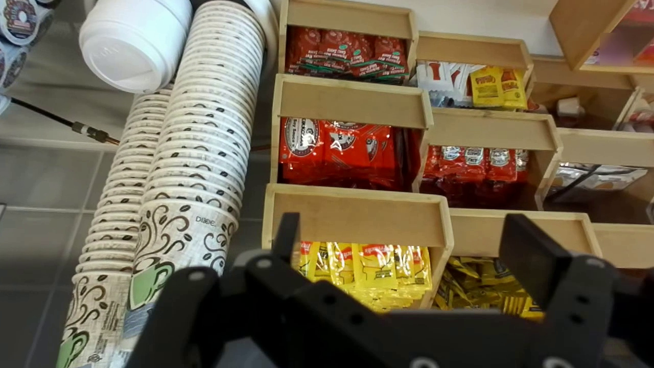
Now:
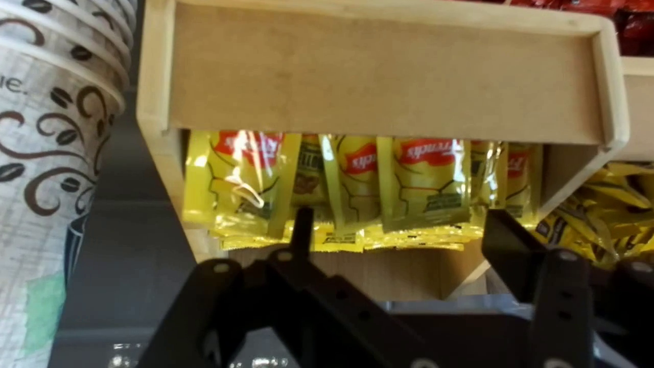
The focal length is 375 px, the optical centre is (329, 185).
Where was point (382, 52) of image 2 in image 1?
[352, 210]
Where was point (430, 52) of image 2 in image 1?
[371, 210]
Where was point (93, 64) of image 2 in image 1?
[232, 213]
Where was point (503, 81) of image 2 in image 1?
[401, 221]
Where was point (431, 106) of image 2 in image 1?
[371, 231]
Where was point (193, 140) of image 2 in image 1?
hidden
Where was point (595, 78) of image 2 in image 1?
[440, 220]
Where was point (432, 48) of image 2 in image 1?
[371, 208]
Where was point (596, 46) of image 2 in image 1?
[439, 207]
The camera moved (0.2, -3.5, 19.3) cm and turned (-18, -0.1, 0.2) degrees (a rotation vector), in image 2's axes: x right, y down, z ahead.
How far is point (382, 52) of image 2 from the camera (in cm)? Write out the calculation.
Same point in image 1: (352, 210)
Lens distortion: small
Without the rotation = (352, 210) rotated by (18, 0.1, -0.2) degrees = (353, 90)
Shift in y = 90 - 52 = 38 px
Pixels from centre = 90 - 185 = -95 px
Depth = (focal length * move down - pixels from centre * move ahead) / shift = (375 * (-3.5) - (-95) * 19.3) / 38 = (-1312.5 - (-1833.5)) / 38 = 521 / 38 = 13.7 cm
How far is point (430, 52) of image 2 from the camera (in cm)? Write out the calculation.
Same point in image 1: (371, 210)
Lens distortion: small
Without the rotation = (371, 210) rotated by (18, 0.1, -0.2) degrees = (373, 90)
Shift in x = 373 - 430 = -57 px
Pixels from centre = 373 - 329 = 44 px
Depth = (focal length * move right - pixels from centre * move ahead) / shift = (375 * 0.2 - 44 * 19.3) / (-57) = (75 - 849.2) / (-57) = -774.2 / (-57) = 13.6 cm
